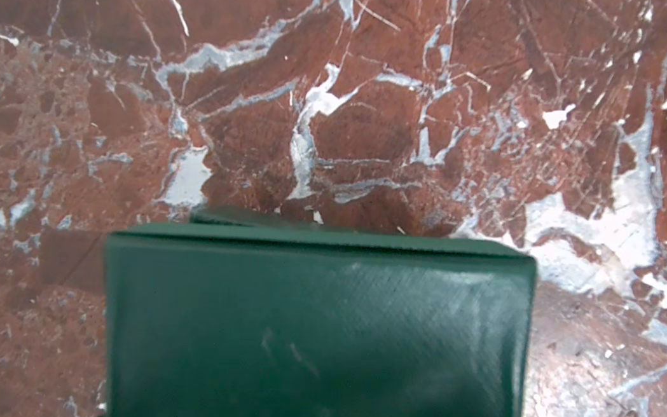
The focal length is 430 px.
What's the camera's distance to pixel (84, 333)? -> Roughly 14.7 centimeters.
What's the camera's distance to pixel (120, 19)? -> Roughly 14.4 centimeters.
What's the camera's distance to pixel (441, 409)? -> Roughly 8.2 centimeters.
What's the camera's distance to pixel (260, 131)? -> Roughly 14.1 centimeters.
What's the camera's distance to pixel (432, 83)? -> Roughly 13.7 centimeters.
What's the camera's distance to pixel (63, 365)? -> Roughly 14.8 centimeters.
